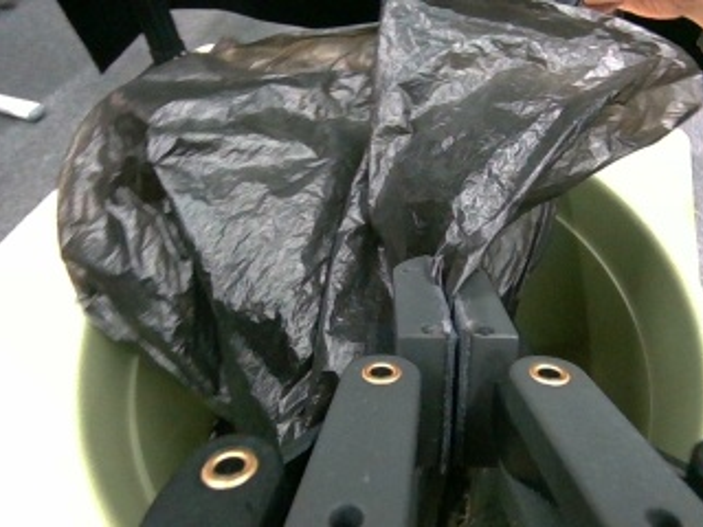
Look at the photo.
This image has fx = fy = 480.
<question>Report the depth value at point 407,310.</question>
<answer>87 mm</answer>
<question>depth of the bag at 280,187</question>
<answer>150 mm</answer>
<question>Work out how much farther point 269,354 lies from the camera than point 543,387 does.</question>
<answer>62 mm</answer>
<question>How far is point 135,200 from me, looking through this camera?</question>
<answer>159 mm</answer>
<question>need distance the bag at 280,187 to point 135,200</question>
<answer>48 mm</answer>
